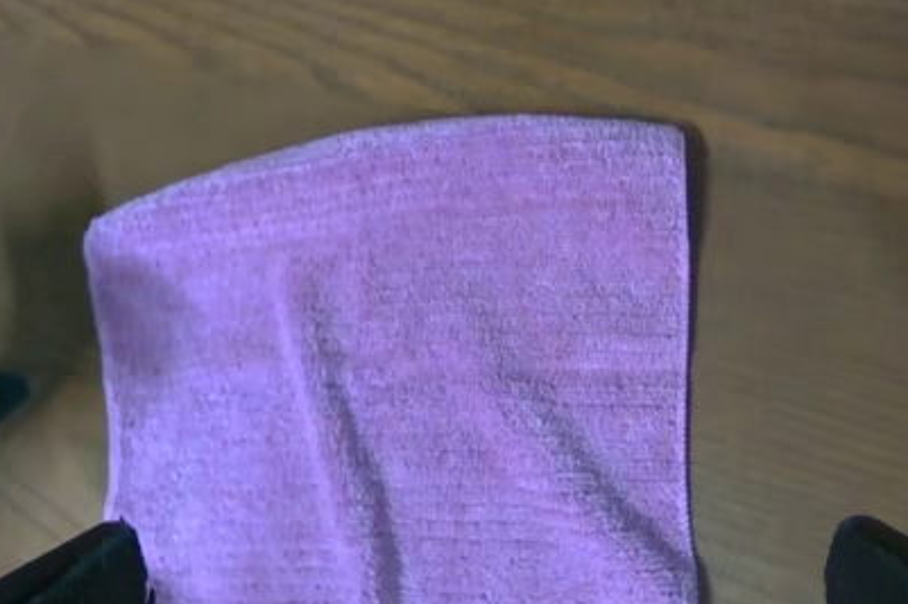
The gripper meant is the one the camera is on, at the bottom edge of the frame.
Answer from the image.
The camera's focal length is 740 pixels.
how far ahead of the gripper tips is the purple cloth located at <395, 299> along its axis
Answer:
239 mm
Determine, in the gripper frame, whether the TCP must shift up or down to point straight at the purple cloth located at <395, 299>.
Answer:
down
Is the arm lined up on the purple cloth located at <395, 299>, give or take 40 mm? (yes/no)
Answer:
no
